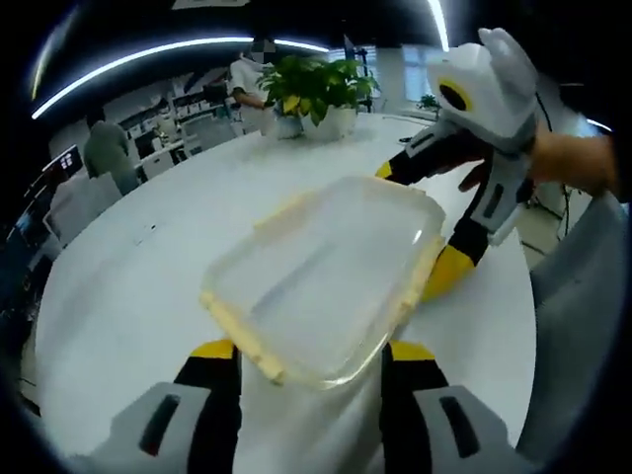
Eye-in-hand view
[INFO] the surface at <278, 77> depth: 0.476 m
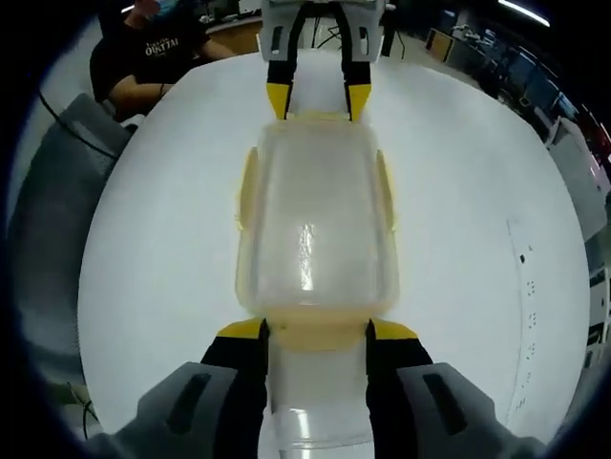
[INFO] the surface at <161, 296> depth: 0.130 m
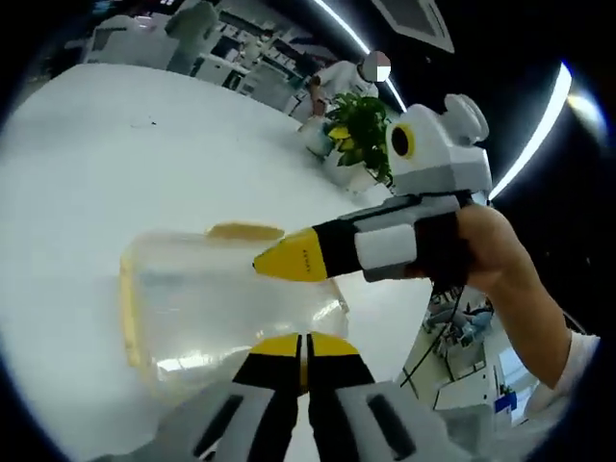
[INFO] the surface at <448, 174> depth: 0.087 m
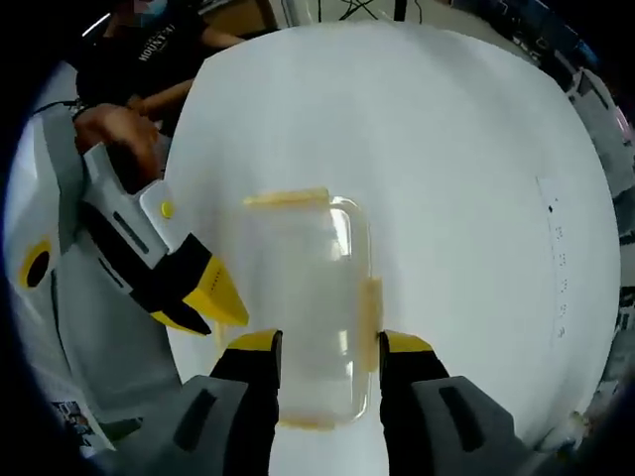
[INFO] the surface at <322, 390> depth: 0.182 m
